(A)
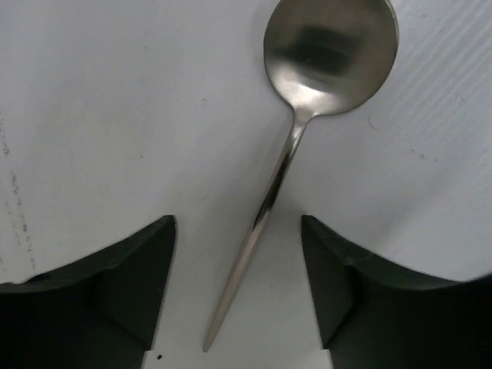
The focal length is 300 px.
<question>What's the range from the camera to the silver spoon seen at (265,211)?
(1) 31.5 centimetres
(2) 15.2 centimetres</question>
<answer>2</answer>
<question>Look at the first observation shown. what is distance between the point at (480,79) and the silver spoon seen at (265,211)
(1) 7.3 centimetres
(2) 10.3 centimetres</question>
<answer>2</answer>
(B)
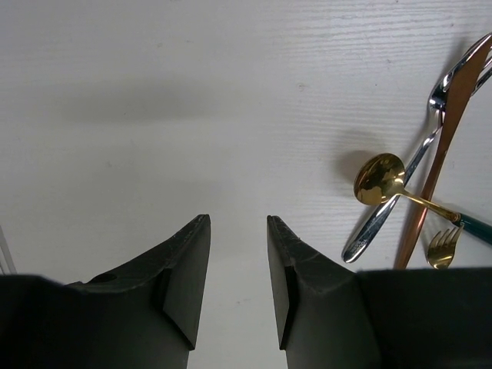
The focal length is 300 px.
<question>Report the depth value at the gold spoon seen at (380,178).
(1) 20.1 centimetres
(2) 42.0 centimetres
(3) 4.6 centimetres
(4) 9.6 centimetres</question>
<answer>1</answer>
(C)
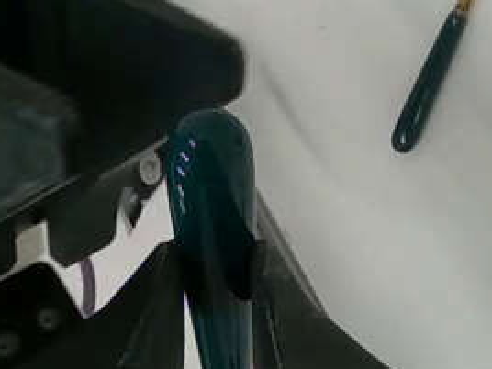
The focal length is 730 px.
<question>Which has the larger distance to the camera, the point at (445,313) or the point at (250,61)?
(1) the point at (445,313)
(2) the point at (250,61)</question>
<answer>2</answer>
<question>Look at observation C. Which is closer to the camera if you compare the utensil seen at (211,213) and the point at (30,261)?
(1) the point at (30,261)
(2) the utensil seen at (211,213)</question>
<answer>2</answer>
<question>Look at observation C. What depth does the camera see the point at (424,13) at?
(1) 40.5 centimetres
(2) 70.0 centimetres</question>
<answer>1</answer>
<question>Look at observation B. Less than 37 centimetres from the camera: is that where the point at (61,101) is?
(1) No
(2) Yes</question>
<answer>2</answer>
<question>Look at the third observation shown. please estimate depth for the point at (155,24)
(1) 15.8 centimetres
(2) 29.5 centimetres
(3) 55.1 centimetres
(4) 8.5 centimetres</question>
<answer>1</answer>
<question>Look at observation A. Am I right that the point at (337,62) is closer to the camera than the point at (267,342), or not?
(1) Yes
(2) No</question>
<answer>1</answer>
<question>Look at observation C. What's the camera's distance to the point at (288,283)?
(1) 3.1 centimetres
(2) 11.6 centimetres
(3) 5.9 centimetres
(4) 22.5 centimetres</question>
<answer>2</answer>
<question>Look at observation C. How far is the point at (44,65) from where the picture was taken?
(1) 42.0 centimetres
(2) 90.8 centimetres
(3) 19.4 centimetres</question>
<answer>3</answer>
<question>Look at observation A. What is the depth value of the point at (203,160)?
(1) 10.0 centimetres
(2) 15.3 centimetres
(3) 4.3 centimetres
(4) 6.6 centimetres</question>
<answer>2</answer>
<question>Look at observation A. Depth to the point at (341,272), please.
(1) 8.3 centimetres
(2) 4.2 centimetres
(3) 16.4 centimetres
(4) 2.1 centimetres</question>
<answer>1</answer>
